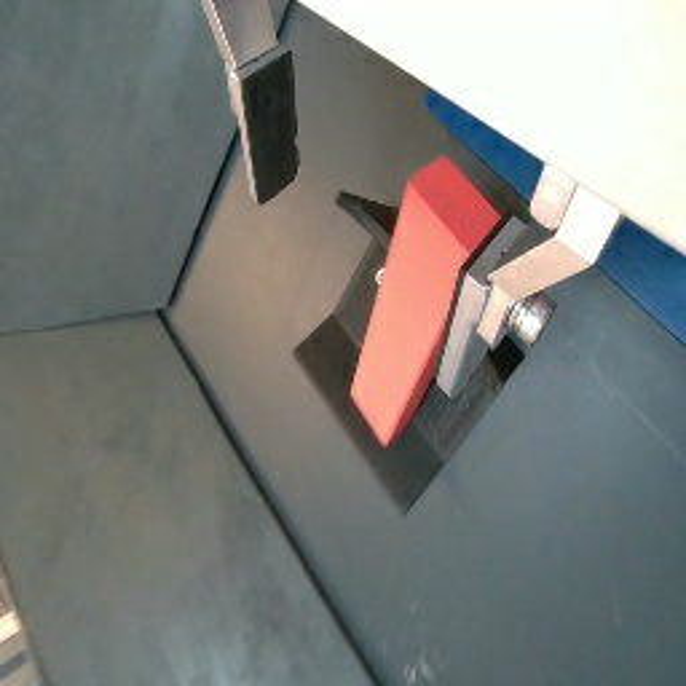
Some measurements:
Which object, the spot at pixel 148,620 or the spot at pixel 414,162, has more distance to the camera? the spot at pixel 148,620
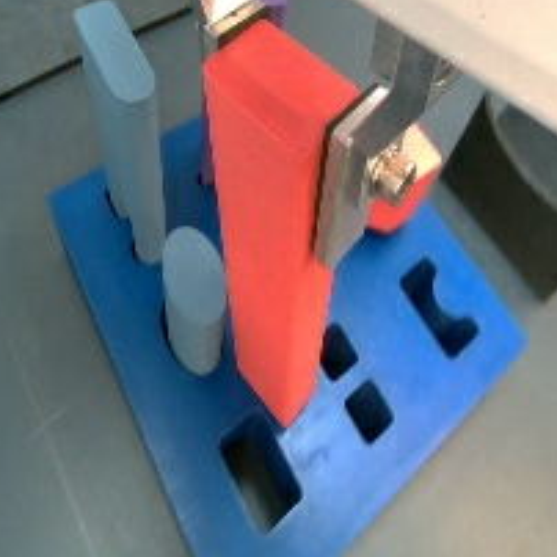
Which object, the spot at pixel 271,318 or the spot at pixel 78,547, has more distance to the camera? the spot at pixel 78,547
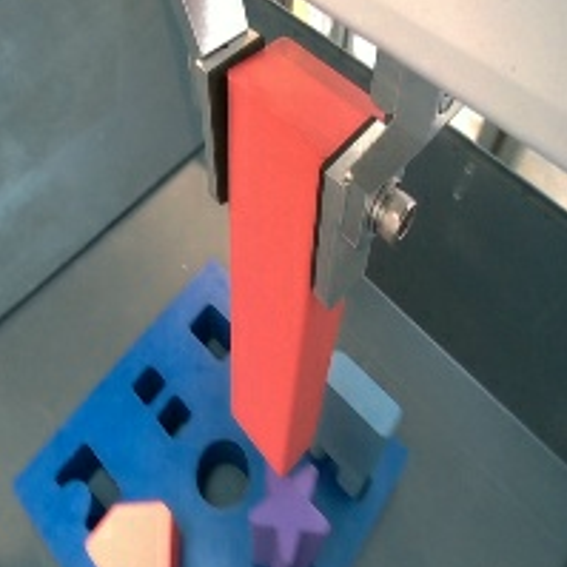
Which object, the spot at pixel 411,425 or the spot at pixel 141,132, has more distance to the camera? the spot at pixel 141,132
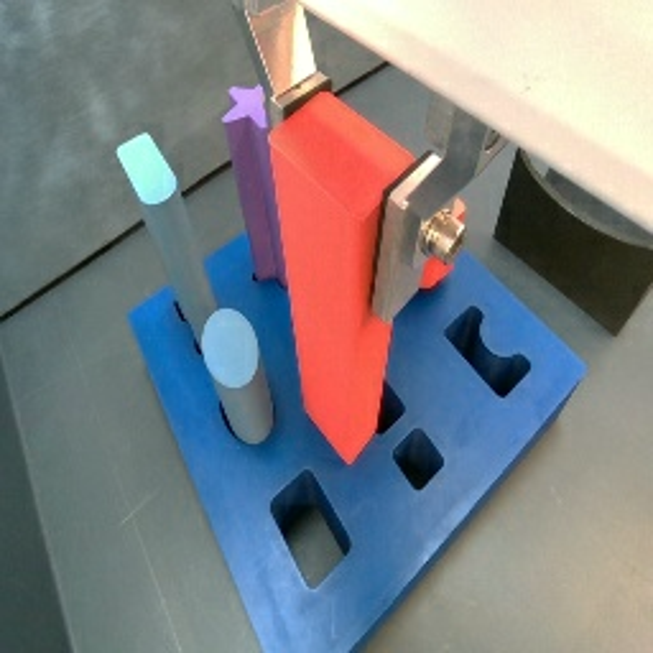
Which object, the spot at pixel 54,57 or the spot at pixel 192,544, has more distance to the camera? the spot at pixel 54,57
